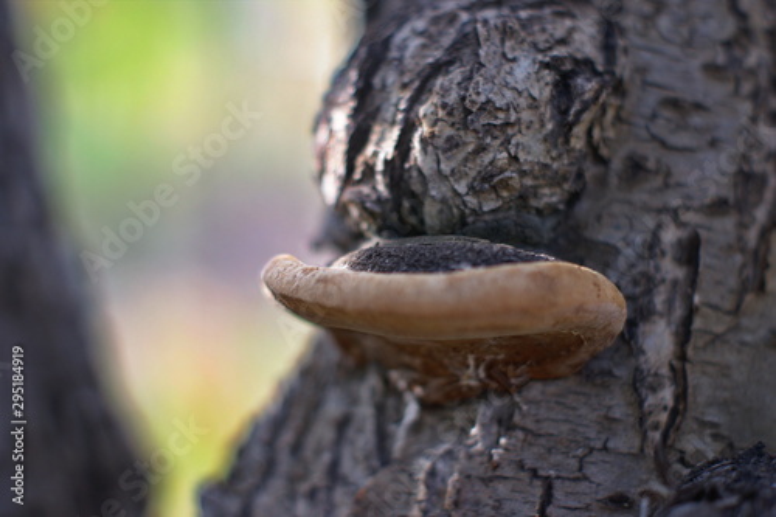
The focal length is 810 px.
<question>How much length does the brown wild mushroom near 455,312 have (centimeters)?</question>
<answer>11.5 centimeters</answer>
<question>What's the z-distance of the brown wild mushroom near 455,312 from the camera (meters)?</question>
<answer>0.244 meters</answer>
